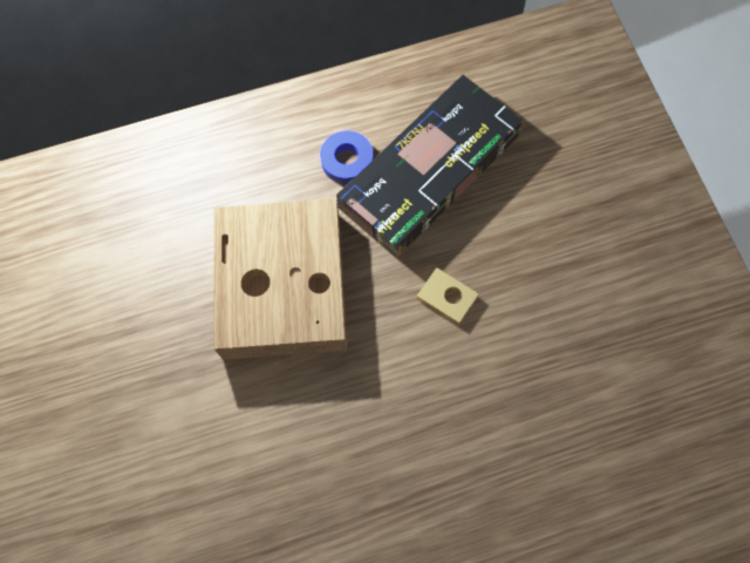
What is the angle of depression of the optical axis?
Roughly 70 deg.
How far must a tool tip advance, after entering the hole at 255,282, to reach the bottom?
Roughly 0.025 m.
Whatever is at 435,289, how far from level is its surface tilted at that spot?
Roughly 0 deg.
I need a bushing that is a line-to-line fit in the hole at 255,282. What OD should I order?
Roughly 0.036 m.
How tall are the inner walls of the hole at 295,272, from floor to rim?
Roughly 0.004 m.
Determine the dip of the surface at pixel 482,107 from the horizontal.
Roughly 0 deg.
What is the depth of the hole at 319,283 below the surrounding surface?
Roughly 0.018 m.
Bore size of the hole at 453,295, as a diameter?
Roughly 0.022 m.
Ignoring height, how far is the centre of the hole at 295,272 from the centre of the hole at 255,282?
Roughly 0.049 m.
